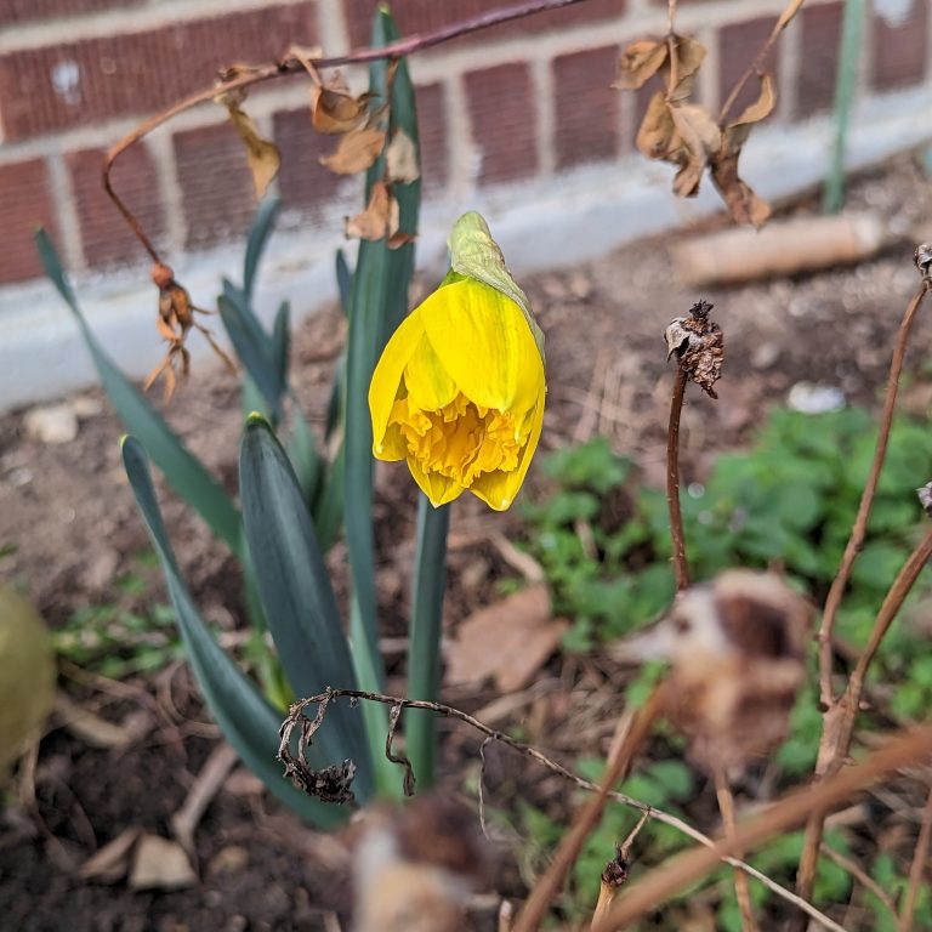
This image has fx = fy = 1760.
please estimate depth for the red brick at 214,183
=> 32.2 in
